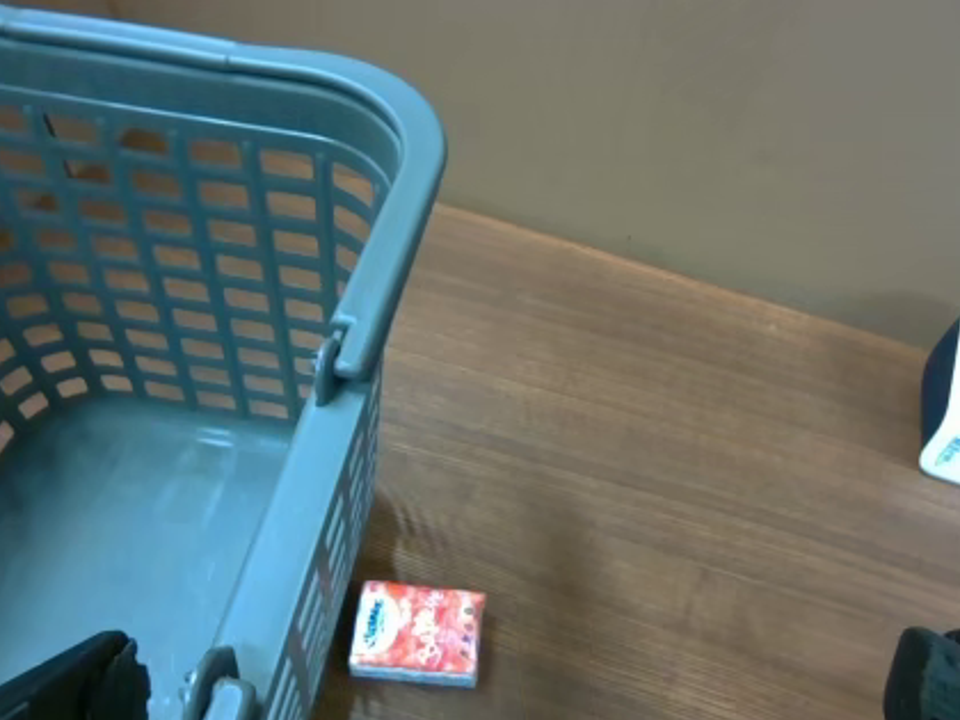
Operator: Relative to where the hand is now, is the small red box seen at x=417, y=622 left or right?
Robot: left
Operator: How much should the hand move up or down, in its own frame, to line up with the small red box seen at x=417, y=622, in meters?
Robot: Down: 0.228 meters.
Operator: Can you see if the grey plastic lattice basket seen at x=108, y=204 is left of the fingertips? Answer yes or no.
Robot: Yes.
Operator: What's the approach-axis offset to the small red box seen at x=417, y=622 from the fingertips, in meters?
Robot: About 0.260 meters.
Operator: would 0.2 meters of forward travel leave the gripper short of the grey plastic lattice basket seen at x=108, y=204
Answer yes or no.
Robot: Yes.
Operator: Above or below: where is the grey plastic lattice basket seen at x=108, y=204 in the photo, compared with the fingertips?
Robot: Above.
